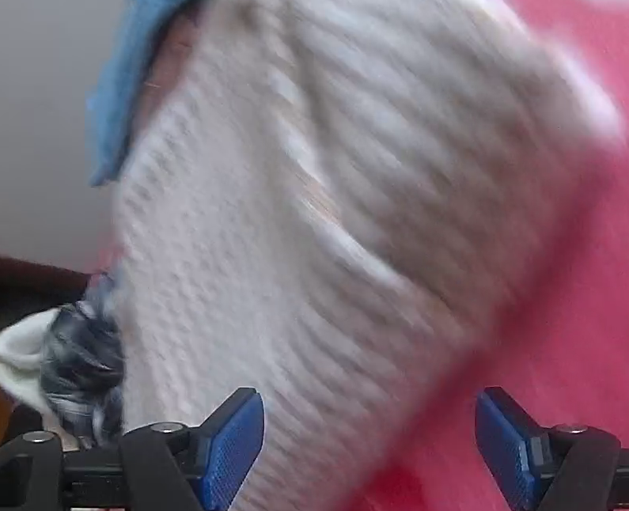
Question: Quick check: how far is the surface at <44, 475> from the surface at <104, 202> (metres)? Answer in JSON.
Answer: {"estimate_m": 1.85}

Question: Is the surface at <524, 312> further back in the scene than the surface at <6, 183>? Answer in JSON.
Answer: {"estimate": false}

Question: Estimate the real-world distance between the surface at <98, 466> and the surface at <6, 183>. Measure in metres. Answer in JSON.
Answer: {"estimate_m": 1.87}

